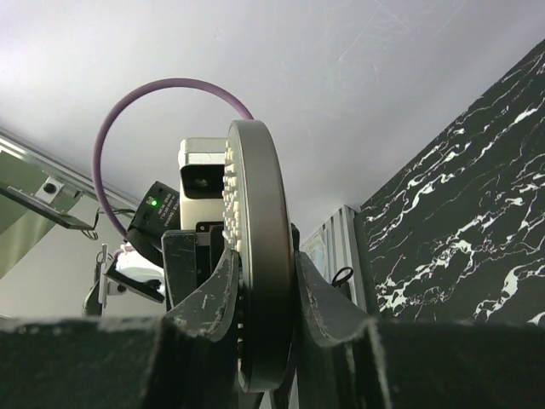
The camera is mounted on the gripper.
Operator: What's the distance from my viewpoint to pixel (x=69, y=275), in centimeters?
Robot: 210.6 cm
Operator: Under 90 cm from the camera, pixel (x=171, y=14)? True or false?
Robot: true
Operator: Which would the camera see as farther away: pixel (x=46, y=54) or pixel (x=404, y=242)?
Robot: pixel (x=46, y=54)
Operator: Is pixel (x=433, y=226) more distant from the camera than 100 cm? True or false?
Robot: false
Operator: From this vantage point, how far off is pixel (x=504, y=20), in centimeters?
Robot: 50.1 cm
Operator: What distance is pixel (x=215, y=75) from the camera at, in centimeters?
Robot: 60.4 cm
